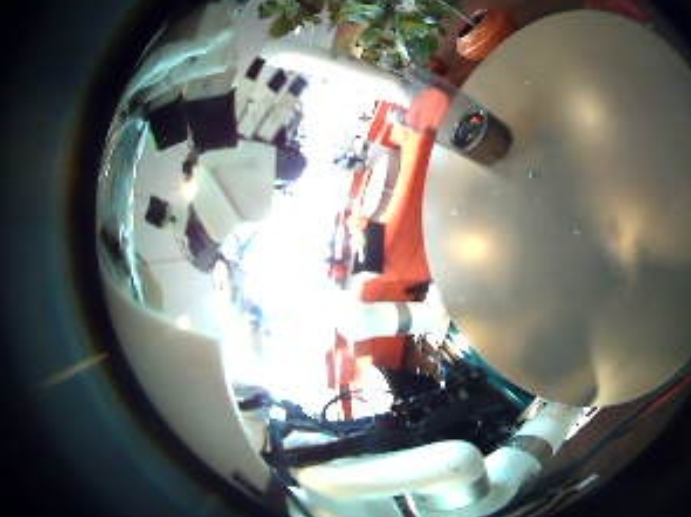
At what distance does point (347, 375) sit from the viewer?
2380 millimetres

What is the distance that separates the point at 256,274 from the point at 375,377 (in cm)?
340.9

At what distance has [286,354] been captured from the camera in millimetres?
3981

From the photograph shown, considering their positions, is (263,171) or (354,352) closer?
(263,171)

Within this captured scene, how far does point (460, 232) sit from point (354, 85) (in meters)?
3.12

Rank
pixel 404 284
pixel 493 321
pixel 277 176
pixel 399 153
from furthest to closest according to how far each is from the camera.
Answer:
pixel 399 153 → pixel 404 284 → pixel 493 321 → pixel 277 176

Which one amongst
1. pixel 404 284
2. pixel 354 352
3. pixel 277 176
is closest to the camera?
pixel 277 176

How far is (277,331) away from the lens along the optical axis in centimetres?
398.7

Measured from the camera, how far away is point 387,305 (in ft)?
1.64

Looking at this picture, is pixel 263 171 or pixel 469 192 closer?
pixel 263 171

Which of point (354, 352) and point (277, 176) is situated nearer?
point (277, 176)

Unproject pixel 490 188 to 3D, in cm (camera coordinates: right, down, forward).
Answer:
(30.0, -14.2, 26.2)

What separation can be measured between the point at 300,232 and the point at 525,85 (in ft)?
16.92

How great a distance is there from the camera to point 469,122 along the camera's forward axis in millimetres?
212

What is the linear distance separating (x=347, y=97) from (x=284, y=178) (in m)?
5.67

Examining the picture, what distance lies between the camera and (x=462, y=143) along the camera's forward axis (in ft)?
0.80

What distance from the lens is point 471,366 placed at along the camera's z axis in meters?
0.36

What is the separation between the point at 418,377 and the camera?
20.49 inches

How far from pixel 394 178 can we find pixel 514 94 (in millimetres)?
2403

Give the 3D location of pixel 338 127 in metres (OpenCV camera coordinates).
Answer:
(-0.474, -3.658, 4.311)

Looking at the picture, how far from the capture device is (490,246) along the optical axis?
268 millimetres

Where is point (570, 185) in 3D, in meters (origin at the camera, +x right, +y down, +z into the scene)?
(0.316, -0.089, 0.095)

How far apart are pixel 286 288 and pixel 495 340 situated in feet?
14.59
